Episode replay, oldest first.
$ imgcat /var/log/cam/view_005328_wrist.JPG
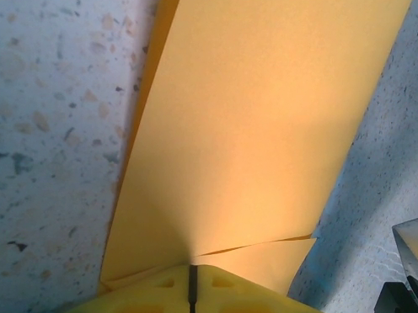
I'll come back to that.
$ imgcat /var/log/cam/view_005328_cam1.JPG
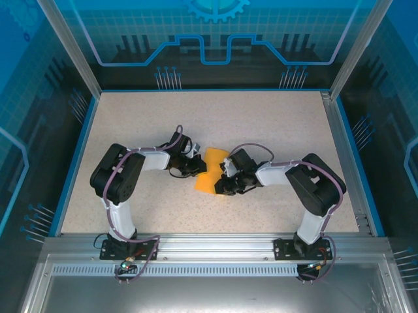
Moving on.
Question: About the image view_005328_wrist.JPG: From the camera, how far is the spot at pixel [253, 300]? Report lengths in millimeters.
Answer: 69 mm

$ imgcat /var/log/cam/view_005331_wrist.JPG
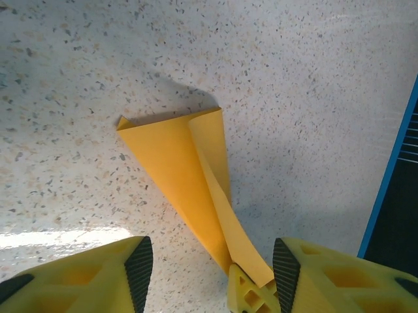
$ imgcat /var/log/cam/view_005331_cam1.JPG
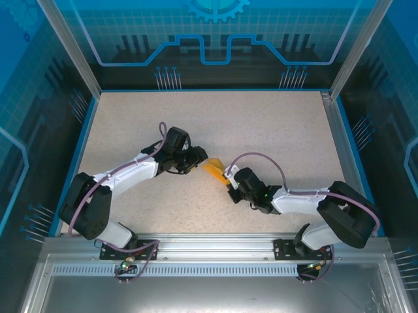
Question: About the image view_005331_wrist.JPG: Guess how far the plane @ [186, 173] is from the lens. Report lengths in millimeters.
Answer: 193 mm

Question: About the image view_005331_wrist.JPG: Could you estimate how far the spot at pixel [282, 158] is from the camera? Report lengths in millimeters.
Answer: 281 mm

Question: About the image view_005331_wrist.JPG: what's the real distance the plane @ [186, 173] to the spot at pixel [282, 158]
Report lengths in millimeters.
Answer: 132 mm

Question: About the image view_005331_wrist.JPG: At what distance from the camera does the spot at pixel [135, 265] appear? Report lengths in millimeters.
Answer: 75 mm

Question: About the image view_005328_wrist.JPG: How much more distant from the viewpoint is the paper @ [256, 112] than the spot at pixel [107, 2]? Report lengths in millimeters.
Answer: 38 mm

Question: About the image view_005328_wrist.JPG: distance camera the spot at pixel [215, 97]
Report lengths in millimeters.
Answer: 80 mm

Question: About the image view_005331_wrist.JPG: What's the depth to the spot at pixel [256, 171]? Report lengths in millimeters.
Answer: 257 mm

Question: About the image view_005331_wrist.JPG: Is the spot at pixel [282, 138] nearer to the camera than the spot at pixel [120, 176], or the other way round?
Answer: the spot at pixel [120, 176]

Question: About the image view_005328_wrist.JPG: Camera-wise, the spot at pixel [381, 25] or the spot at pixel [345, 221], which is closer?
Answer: the spot at pixel [381, 25]

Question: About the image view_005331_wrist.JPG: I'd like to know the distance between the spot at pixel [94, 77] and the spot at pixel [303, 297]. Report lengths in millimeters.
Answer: 143 mm

